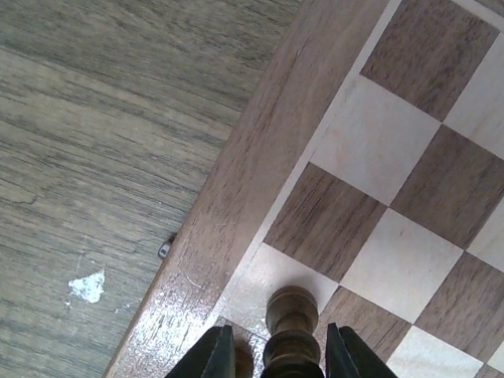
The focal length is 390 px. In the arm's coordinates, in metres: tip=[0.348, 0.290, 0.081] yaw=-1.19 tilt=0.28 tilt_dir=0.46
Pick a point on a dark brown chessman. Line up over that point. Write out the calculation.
Dark brown chessman: pixel (293, 369)
Spot straight below the gripper: (279, 349)
Gap right in the picture ≈ 0.004 m
Gap up in the picture ≈ -0.001 m
Picture right, in the arm's axes = (cos(yaw), sin(yaw)) = (cos(-1.19), sin(-1.19)) = (0.372, -0.928)
Picture up, in the arm's axes = (-sin(yaw), cos(yaw)) = (0.928, 0.372)
Move = gap right * picture right + gap up * picture up = 0.004 * (0.372, -0.928) + (-0.001) * (0.928, 0.372) = (0.001, -0.004) m
Goal = tip + move = (0.348, 0.290) + (0.001, -0.004) = (0.349, 0.286) m
Distance to move = sqrt(0.001^2 + (-0.004)^2) = 0.004 m
Lined up to begin with (within 0.02 m)? 0.004 < 0.02, so yes
